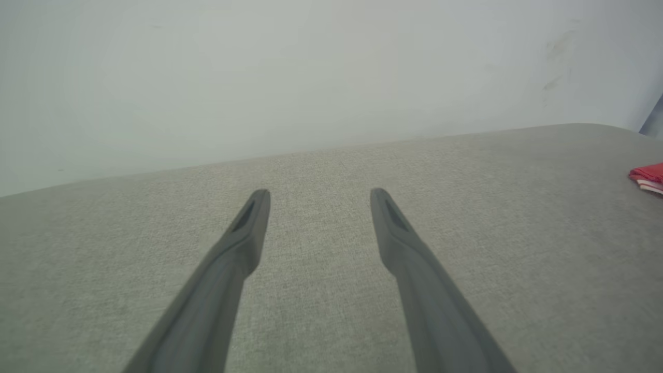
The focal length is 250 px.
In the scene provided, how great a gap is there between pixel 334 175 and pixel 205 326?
0.23 m

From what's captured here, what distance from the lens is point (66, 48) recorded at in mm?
379

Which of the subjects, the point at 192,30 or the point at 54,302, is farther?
the point at 192,30

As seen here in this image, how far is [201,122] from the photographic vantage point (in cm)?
48.3

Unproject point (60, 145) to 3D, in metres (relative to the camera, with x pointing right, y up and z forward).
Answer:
(-0.510, 0.062, 0.451)

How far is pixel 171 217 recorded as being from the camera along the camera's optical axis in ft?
0.76

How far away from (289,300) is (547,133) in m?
0.47

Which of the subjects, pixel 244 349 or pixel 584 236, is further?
pixel 584 236

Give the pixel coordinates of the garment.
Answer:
[649,175]

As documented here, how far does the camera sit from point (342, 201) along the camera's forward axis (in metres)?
0.24

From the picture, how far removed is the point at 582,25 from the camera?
1.769 feet

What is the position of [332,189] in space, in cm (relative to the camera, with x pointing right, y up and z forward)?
(0.1, -1.1, 26.3)

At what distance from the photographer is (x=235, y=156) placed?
53.3 centimetres

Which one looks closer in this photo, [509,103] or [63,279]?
[63,279]

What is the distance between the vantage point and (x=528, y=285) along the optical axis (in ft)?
0.53

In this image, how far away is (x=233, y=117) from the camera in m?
0.49

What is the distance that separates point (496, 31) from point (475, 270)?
555mm

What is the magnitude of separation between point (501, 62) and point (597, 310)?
56.6 centimetres
